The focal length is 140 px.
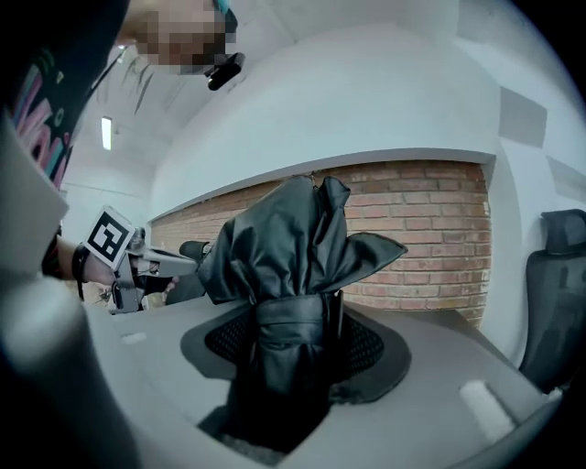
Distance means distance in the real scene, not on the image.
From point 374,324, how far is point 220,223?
47.26 inches

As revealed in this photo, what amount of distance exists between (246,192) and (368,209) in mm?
779

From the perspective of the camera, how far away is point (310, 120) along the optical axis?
57.2 cm

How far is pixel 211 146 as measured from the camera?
1.016 m

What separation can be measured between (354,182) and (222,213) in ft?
3.202

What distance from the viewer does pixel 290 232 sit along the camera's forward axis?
91 mm

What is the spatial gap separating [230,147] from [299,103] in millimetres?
567

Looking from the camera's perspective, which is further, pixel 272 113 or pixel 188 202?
pixel 188 202

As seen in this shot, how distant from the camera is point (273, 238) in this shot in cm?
9.0

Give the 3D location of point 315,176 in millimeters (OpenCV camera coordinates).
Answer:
(107, -295, 702)

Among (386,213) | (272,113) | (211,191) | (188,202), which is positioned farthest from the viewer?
(188,202)

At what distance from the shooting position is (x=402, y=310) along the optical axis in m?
0.466

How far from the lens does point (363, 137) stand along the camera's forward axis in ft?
1.524

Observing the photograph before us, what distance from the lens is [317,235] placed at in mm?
92

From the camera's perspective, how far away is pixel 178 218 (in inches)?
61.62

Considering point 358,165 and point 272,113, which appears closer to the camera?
point 358,165

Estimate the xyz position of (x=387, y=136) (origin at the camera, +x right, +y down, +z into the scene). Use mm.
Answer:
(362, -372, 419)

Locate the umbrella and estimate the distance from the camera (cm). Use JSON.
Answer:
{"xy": [287, 266], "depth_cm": 8.7}
